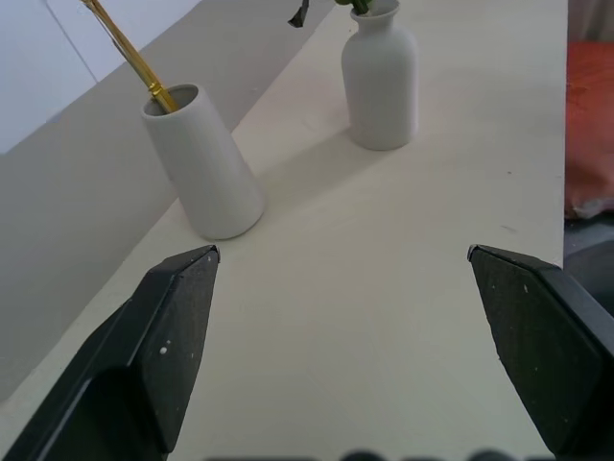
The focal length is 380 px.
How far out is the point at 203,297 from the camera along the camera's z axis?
0.297 ft

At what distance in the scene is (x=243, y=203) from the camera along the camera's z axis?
36.3cm

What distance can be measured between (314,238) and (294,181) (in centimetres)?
8.8

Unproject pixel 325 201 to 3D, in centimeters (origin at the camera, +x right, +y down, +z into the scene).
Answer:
(2.0, -3.2, 39.0)

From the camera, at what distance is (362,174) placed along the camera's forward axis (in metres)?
0.403

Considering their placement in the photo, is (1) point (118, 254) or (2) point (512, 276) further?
(1) point (118, 254)

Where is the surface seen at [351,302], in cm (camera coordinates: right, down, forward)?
(3.7, 5.6, 30.8)

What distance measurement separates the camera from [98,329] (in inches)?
2.56

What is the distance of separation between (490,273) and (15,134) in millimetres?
741

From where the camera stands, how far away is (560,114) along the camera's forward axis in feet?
1.304

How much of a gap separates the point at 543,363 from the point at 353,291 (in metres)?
0.243

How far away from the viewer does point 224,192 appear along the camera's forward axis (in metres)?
0.345

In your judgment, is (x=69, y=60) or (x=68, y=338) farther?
(x=69, y=60)

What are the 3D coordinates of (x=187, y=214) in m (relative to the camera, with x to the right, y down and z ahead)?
(-0.115, -0.018, 0.367)

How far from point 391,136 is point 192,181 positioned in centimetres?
21.5

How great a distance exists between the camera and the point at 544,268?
3.02 inches

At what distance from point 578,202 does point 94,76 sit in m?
1.227

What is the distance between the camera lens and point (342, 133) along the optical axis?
456 mm

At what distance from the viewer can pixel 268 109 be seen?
0.529 metres

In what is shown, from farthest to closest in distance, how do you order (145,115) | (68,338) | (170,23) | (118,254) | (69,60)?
(170,23) → (69,60) → (118,254) → (68,338) → (145,115)

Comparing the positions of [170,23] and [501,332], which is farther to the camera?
[170,23]

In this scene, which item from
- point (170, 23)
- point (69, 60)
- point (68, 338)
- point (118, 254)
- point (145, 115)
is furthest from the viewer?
point (170, 23)
